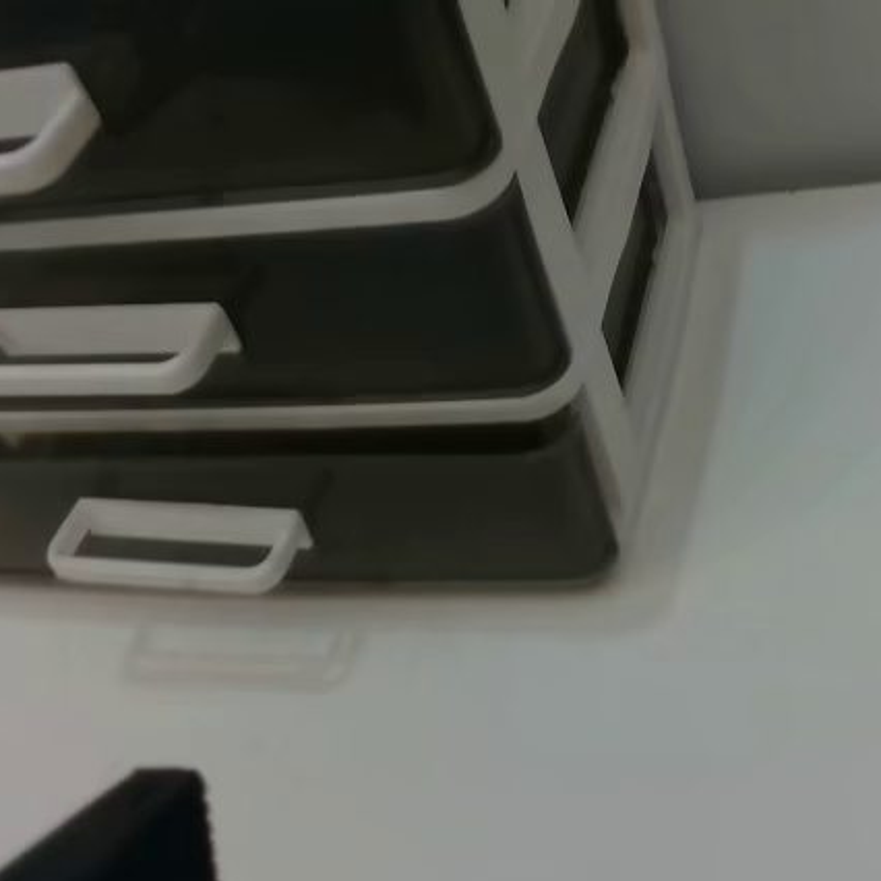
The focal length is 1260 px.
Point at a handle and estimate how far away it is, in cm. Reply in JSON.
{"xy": [108, 518], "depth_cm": 52.7}
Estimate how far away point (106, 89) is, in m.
0.387
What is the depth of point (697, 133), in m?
0.723
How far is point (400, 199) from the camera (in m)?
0.401
